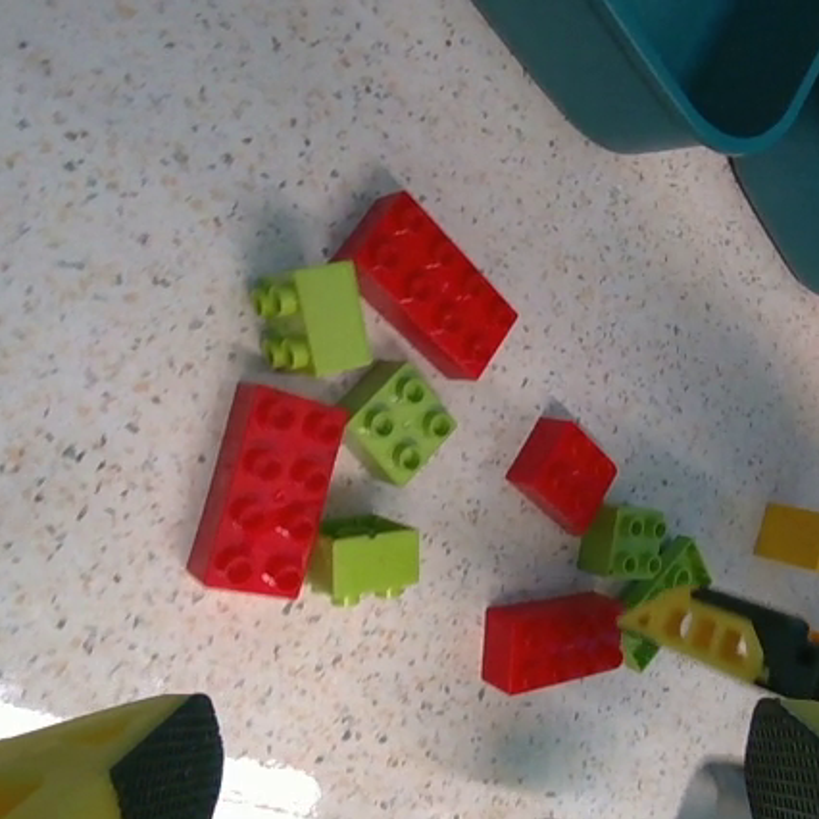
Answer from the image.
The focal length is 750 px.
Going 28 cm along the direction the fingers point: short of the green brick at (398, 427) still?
no

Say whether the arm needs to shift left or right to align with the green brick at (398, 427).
Pretty sure it's left.

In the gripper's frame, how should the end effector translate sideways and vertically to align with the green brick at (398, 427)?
The gripper should go 2.9 cm left and 3.2 cm down.

